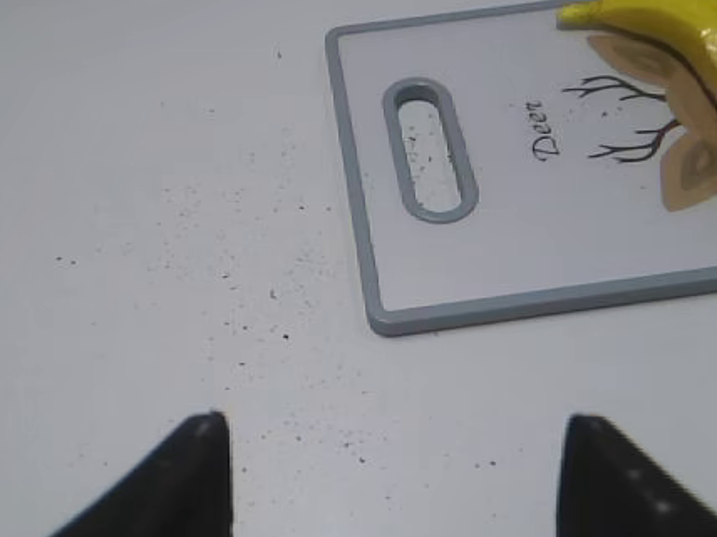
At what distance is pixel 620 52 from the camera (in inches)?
18.83

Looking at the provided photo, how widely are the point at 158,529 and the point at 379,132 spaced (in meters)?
0.39

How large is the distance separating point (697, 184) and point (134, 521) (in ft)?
1.29

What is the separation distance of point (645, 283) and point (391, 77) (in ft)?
0.64

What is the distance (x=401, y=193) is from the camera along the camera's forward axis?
0.43 meters

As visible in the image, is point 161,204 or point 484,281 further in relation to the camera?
point 161,204

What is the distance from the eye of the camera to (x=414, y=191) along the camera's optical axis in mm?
432

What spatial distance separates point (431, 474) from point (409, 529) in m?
0.03

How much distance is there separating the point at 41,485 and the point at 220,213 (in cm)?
15.9

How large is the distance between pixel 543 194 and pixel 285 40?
199 millimetres

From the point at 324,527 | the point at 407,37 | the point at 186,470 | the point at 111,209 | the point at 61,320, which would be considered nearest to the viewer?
the point at 186,470

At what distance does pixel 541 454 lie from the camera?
0.35 m

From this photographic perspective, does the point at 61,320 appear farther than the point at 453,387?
Yes

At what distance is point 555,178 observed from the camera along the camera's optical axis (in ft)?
1.41

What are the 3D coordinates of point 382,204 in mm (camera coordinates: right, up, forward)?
(13, 33, 428)

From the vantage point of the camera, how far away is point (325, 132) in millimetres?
467

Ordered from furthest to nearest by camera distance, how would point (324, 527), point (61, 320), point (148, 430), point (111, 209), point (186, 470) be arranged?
point (111, 209) → point (61, 320) → point (148, 430) → point (324, 527) → point (186, 470)

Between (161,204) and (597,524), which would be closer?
(597,524)

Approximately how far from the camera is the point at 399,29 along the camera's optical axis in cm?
50.8

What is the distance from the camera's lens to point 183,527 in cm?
9.5

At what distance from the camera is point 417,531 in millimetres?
333

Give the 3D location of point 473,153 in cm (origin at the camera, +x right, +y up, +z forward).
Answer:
(6.2, 6.3, 44.4)

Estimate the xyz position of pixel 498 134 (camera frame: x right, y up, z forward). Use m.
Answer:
(0.077, 0.074, 0.451)
